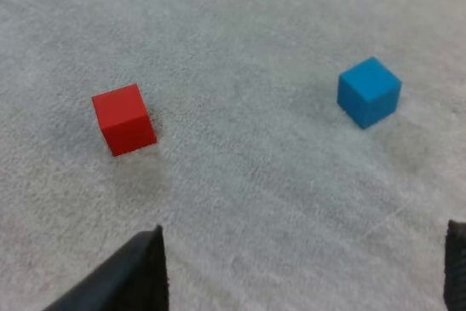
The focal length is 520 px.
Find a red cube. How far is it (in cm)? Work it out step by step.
Pixel: (125, 118)
Edge pixels: (114, 90), (134, 150)
Size in pixels = √((134 - 114)² + (150 - 90)²) = 63 px
Real size ≈ 5.5 cm
Depth = focal length × real size / size in pixels = 520 × 5.5 / 63 = 45.4 cm
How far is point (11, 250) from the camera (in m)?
0.401
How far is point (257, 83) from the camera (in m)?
0.510
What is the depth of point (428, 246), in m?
0.401
